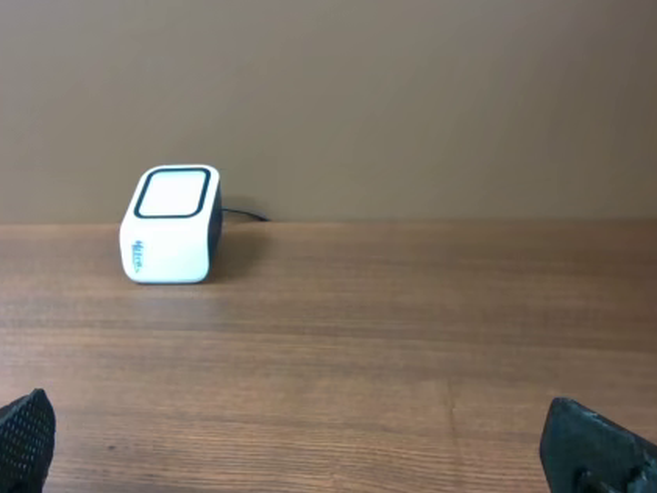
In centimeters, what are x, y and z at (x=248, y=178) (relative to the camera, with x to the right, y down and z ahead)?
(-9.9, -8.4, 62.2)

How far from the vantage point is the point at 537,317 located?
448 millimetres

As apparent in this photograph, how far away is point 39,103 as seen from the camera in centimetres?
58.5

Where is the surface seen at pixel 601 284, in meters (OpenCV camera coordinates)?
(0.258, 0.036, 0.494)

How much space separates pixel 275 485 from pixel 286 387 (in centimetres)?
8.2

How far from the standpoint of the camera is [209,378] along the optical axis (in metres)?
0.38

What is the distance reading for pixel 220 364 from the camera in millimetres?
395

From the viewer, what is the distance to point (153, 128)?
59.6 centimetres

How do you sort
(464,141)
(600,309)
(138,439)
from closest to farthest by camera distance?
(138,439) < (600,309) < (464,141)

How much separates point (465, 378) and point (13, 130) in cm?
59.2

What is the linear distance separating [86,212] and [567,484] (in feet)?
2.20

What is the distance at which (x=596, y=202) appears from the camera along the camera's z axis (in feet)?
2.04

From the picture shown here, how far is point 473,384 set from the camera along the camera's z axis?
14.71 inches

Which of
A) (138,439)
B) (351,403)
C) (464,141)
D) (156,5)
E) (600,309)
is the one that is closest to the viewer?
(138,439)

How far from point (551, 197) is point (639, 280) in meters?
0.15

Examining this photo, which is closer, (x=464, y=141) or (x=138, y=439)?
(x=138, y=439)

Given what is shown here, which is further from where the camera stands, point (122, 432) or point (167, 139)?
point (167, 139)

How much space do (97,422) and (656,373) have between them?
15.77 inches

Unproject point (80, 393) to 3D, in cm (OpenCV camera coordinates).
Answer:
(-18.5, 11.0, 36.7)

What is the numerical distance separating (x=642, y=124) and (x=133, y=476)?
2.001 feet

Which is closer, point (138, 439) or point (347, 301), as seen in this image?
point (138, 439)

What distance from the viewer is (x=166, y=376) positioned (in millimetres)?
383

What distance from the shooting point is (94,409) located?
0.35 m
